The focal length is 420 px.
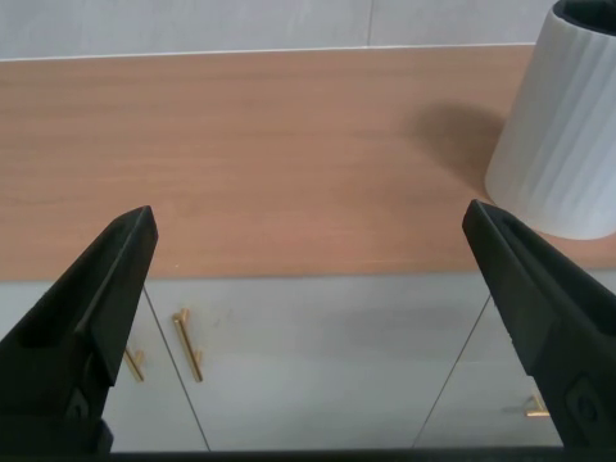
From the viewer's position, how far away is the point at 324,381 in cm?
64.4

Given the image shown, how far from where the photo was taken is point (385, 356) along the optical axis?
1.919 ft

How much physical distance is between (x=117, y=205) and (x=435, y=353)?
461 millimetres

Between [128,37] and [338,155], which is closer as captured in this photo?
[338,155]

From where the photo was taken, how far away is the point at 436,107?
0.671 metres

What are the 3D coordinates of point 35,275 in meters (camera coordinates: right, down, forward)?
(-0.269, 0.044, 0.390)

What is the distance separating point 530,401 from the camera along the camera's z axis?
751mm

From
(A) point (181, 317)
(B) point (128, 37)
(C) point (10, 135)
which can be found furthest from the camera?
(B) point (128, 37)

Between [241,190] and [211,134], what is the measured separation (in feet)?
0.469

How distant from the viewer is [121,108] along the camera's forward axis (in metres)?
0.638

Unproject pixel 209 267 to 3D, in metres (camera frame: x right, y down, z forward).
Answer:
(-0.097, 0.036, 0.404)

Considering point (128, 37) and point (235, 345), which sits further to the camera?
point (128, 37)

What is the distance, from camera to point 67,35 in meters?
0.792

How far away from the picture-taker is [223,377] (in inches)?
24.29

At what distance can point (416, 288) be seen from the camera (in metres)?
0.463

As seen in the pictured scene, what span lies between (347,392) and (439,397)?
168 mm

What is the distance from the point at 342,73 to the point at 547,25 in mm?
405

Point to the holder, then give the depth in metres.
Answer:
(590, 122), 0.374 metres
